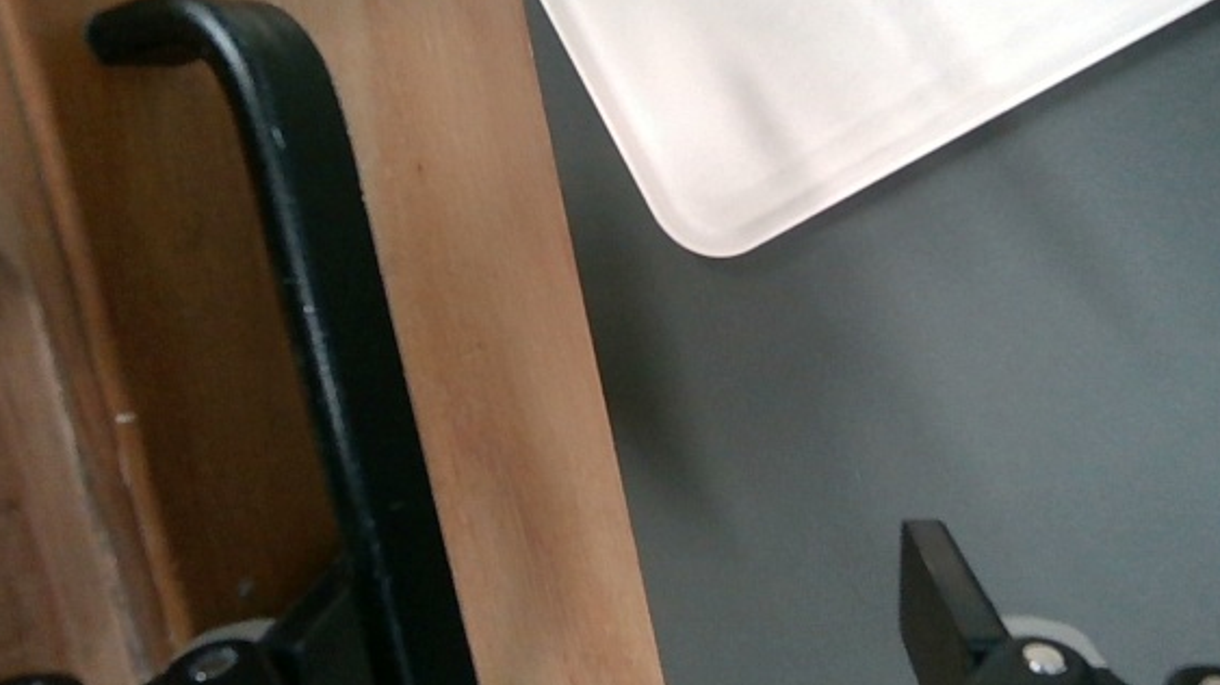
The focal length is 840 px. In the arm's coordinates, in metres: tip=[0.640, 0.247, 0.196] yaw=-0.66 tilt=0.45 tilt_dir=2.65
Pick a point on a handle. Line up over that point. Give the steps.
Handle: at (267, 63)
Spot straight below the gripper: (904, 279)
Offset right in the image ≈ -0.028 m
Offset up in the image ≈ 0.086 m
Image right, in the arm's axes = (cos(yaw), sin(yaw)) = (cos(-0.66), sin(-0.66)) = (0.790, -0.613)
Image up, in the arm's axes = (-sin(yaw), cos(yaw)) = (0.613, 0.790)
Move = offset right × image right + offset up × image up = -0.028 × (0.790, -0.613) + 0.086 × (0.613, 0.790) = (0.031, 0.085) m
New position = tip + move = (0.640, 0.247) + (0.031, 0.085) = (0.671, 0.332) m
Length of the move = √(0.031² + 0.085²) = 0.090 m
Lined up already (within 0.02 m)? 0.090 ≥ 0.02, so no
